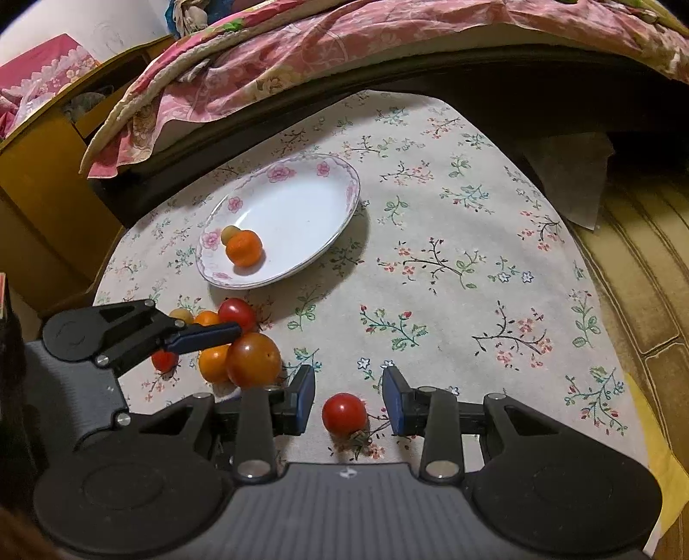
Query: Suppose a robot labels objects in order along a horizontal pass, and the cherry tomato at pixel <343, 415> gets an earlier label than the small tan round fruit at pixel <231, 230>. Did it start at the left or right?
Result: right
Query: To stack the cherry tomato at pixel <343, 415> on top of the small tan round fruit at pixel <231, 230>, which way across the picture must the cherry tomato at pixel <343, 415> be moved, left or right?
Result: left
Query: In top-left-origin pixel coordinates, would checking whether the y of the cherry tomato at pixel <343, 415> is below the y of the small tan round fruit at pixel <231, 230> numerically return true?
Result: no
